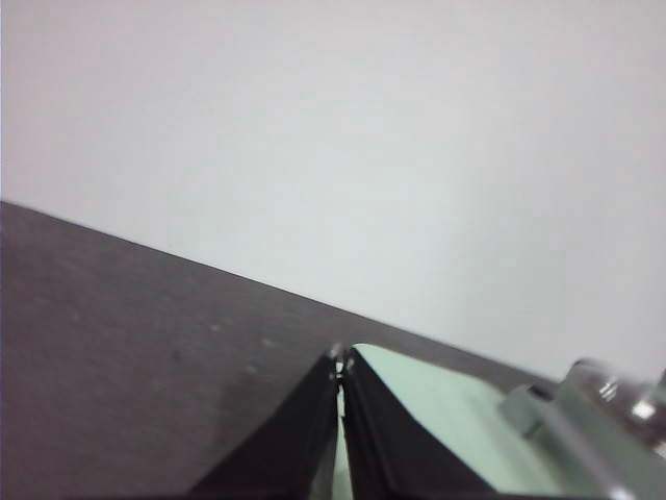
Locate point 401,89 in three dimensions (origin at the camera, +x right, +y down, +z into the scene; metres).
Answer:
(0.088, -0.236, 0.692)

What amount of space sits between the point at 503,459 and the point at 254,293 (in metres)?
0.434

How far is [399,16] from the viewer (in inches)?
26.17

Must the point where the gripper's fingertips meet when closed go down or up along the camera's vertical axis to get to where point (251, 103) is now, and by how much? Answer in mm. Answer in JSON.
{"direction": "up", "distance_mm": 237}

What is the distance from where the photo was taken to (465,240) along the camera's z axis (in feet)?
2.545

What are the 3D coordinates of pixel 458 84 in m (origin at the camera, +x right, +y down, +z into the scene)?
(0.174, -0.245, 0.701)

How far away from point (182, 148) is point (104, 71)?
0.441ft

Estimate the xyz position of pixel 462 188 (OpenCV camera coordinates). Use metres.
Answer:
(0.192, -0.099, 0.748)

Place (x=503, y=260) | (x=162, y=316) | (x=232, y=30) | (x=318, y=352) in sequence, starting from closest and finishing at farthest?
(x=162, y=316) < (x=318, y=352) < (x=232, y=30) < (x=503, y=260)

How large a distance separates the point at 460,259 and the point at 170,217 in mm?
463

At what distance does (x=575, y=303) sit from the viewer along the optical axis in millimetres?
839

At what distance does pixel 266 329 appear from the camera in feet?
1.955

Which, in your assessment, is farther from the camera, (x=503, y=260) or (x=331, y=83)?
(x=503, y=260)

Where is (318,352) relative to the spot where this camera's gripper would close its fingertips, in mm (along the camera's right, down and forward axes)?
(-28, 98, 469)

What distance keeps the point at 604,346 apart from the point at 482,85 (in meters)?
0.529

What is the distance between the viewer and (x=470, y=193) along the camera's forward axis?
0.752 meters

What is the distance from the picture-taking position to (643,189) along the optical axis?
0.787m

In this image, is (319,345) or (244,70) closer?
(319,345)

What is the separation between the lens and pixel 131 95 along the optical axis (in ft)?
2.101

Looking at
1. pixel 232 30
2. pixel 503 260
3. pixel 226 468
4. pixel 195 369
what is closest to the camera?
pixel 226 468

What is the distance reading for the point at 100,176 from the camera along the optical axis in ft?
2.176

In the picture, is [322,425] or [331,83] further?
[331,83]

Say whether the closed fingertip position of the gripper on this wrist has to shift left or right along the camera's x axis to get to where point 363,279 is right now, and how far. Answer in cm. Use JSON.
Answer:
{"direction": "right", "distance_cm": 3.6}

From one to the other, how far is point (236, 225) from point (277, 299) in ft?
0.421

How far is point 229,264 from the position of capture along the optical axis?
0.734m

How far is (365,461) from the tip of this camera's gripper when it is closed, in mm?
41

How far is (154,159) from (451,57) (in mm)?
449
